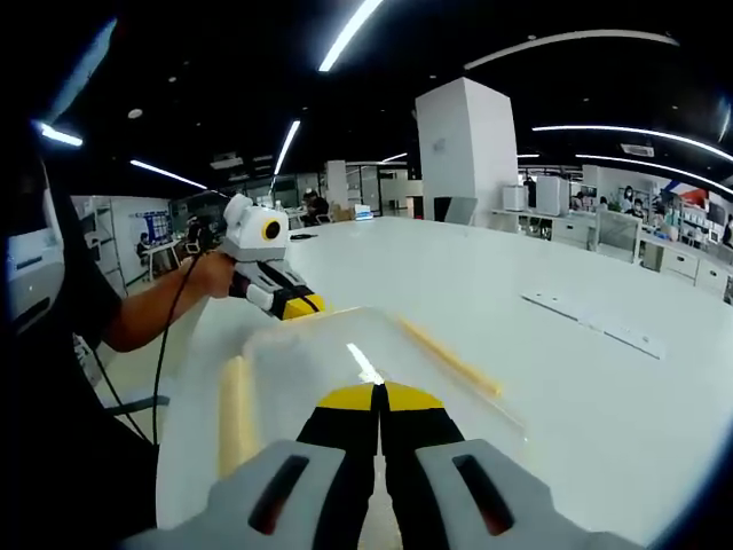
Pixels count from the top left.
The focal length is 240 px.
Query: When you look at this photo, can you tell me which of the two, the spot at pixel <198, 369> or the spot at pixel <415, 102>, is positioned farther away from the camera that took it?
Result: spot at pixel <415, 102>
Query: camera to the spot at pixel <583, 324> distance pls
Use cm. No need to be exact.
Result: 28
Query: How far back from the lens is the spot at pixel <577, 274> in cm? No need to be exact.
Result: 48
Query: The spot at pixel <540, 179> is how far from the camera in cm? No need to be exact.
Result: 198
